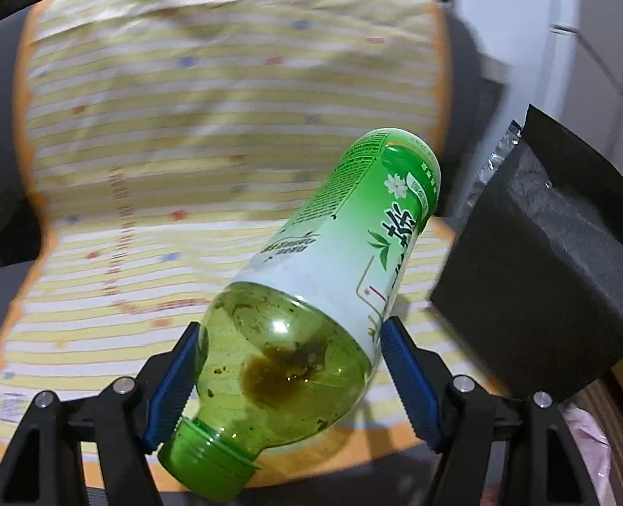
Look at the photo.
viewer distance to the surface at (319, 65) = 302 mm
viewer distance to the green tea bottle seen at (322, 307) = 87 mm
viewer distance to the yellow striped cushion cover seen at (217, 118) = 303 mm
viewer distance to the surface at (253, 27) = 259 mm
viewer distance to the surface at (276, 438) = 81 mm
